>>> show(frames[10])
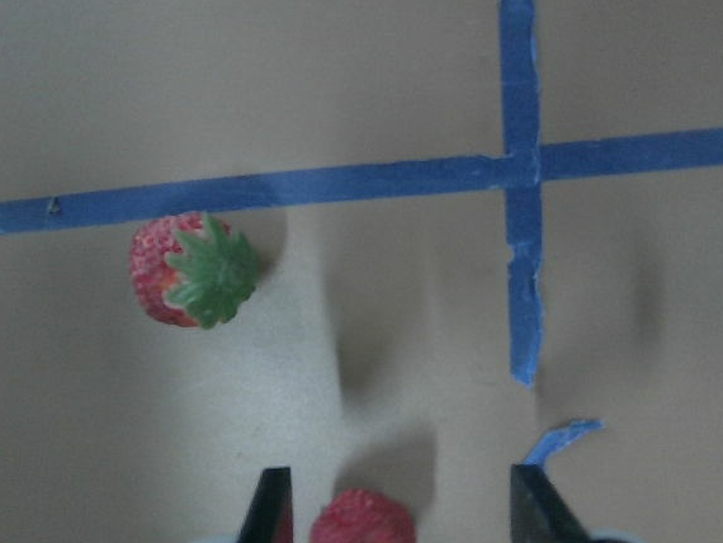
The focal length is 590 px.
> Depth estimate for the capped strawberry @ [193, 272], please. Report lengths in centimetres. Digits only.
14.5
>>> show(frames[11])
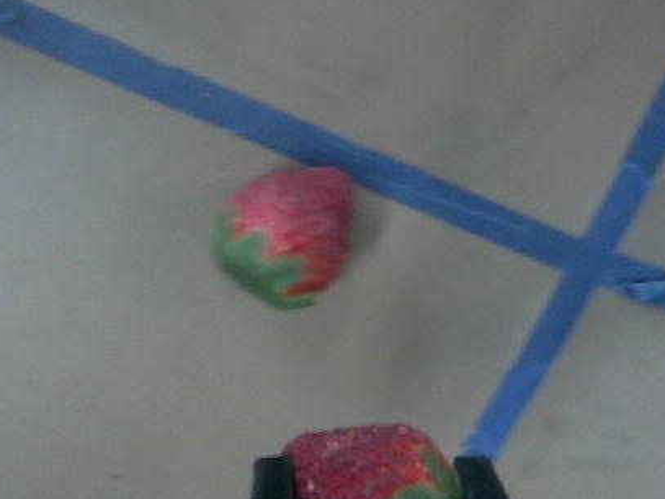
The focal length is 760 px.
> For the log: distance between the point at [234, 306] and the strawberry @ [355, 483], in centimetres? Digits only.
6.3
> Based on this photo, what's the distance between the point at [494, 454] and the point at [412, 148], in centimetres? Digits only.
9.0
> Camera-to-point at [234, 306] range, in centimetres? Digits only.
19.6
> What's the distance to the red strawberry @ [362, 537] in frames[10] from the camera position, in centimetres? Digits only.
17.0
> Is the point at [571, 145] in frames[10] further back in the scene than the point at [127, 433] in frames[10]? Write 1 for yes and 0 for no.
0
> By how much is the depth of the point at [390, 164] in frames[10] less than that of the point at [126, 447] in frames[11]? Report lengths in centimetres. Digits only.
4.1
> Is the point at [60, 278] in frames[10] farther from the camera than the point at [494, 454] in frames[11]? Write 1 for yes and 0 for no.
0
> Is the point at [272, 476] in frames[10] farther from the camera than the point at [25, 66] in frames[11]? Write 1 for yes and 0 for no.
0
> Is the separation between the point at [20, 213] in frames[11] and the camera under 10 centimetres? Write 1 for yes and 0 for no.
0
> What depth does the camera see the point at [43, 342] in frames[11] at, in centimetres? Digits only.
19.6
